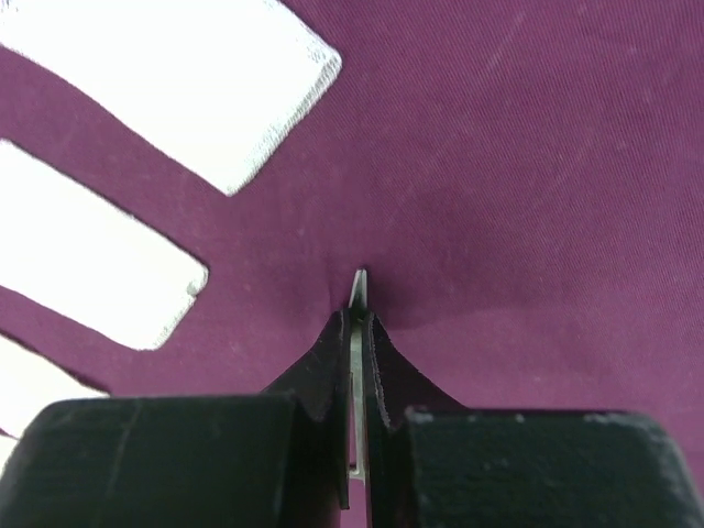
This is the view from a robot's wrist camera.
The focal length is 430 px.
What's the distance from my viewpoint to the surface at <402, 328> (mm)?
I'd say 153 millimetres.
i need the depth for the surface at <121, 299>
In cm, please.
About 14.7 centimetres from the camera.
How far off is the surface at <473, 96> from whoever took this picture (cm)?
Looks like 11.0 centimetres.
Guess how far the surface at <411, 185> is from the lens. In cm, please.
Depth: 12.4 centimetres.
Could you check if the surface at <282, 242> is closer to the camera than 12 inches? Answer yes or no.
yes
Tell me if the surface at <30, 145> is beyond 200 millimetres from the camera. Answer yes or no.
no
